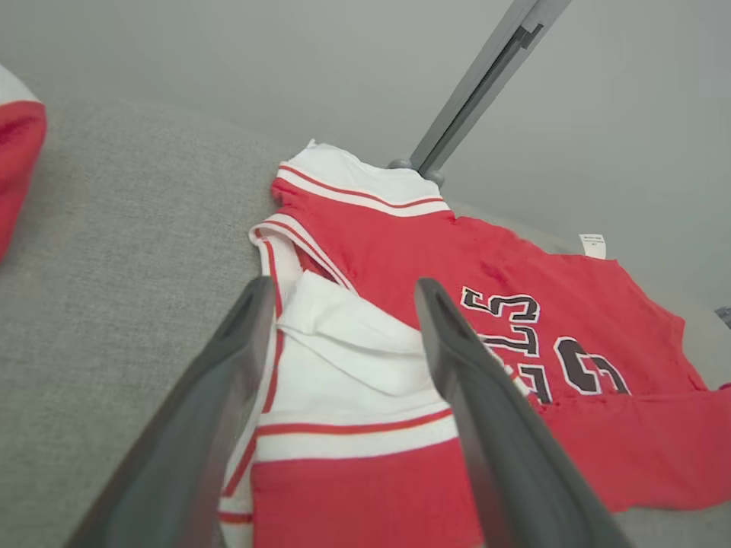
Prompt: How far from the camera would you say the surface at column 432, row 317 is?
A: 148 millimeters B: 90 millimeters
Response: B

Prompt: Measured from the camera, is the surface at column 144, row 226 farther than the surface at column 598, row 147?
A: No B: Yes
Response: A

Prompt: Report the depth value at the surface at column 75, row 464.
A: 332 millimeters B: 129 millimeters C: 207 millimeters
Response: B

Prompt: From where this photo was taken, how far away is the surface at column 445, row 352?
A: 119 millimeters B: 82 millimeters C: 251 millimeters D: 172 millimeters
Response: B

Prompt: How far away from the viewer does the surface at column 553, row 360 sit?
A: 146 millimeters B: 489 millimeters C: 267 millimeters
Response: C

